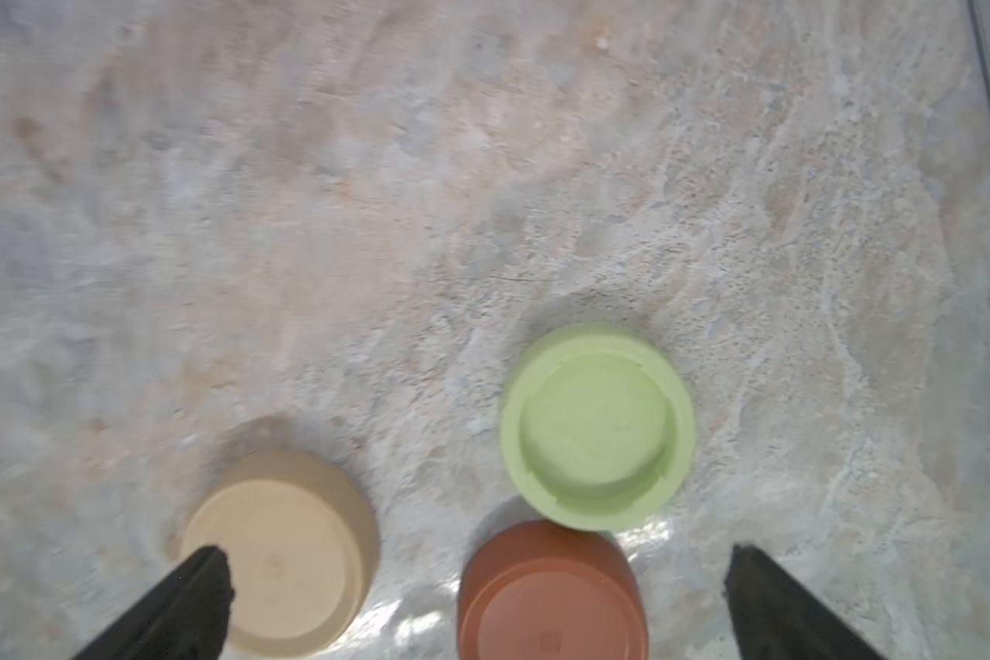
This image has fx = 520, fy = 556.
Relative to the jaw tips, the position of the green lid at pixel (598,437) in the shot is higher.
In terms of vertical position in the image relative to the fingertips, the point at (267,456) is further up.
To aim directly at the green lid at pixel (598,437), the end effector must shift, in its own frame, down.
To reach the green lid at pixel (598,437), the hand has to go right.
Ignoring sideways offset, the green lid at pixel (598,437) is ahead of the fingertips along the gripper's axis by 10.9 cm.
